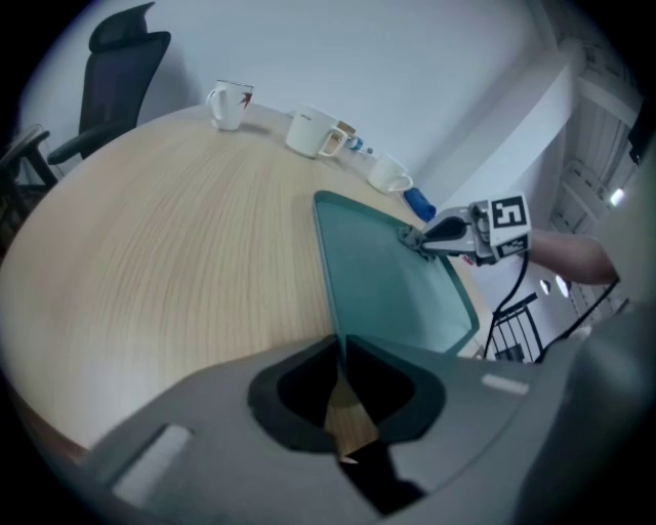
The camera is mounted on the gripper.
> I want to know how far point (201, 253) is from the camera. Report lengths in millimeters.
roughly 93 millimeters
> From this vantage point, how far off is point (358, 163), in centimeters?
roughly 48.0 centimeters
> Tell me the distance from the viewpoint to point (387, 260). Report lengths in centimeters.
roughly 20.3 centimeters
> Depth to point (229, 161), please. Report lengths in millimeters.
roughly 164 millimeters
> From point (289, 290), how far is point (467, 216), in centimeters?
roughly 30.9 centimeters
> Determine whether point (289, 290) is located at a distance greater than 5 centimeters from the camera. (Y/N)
Y
